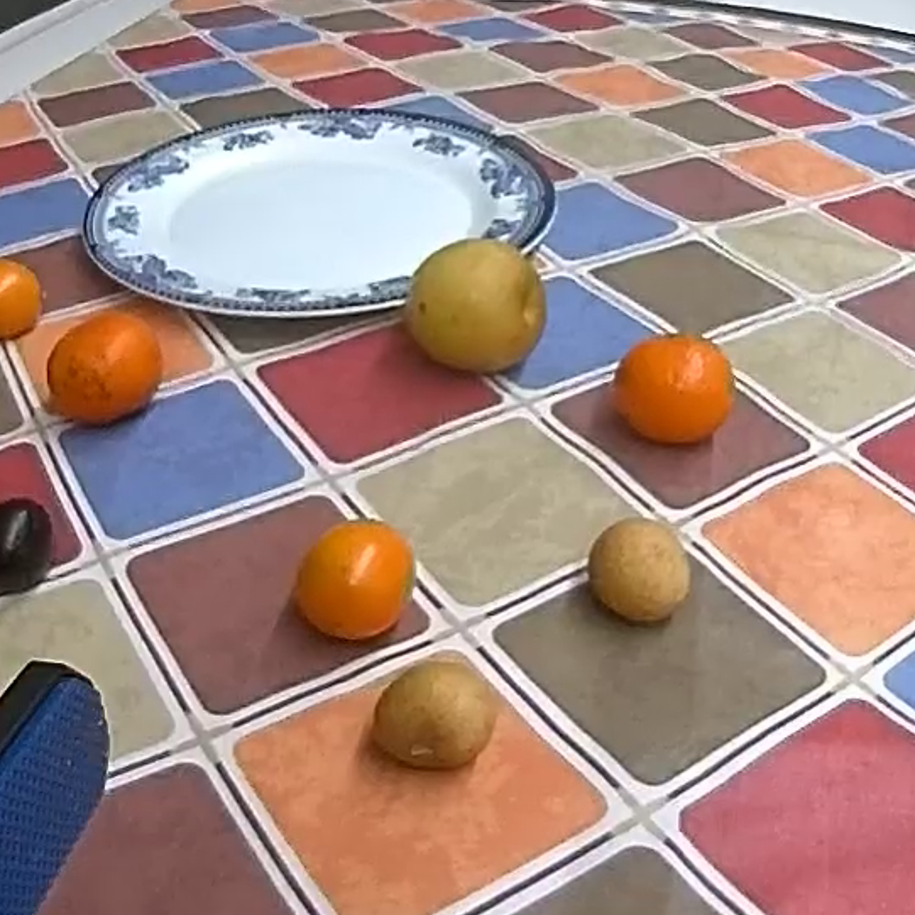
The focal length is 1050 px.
**Question:** Toward which side of the frame must the blue-and-white plate @ (300, 213) be moved to get to the orange @ (675, 389)? Say left or right.
**Answer:** right

**Question:** Hey, quick question: would the orange @ (675, 389) be too wide for the gripper if the fingers open to 90 mm? Yes or no?
**Answer:** No.

**Question:** Image-space vertical direction of the blue-and-white plate @ (300, 213) relative to the orange @ (675, 389): up or down?
**Answer:** up

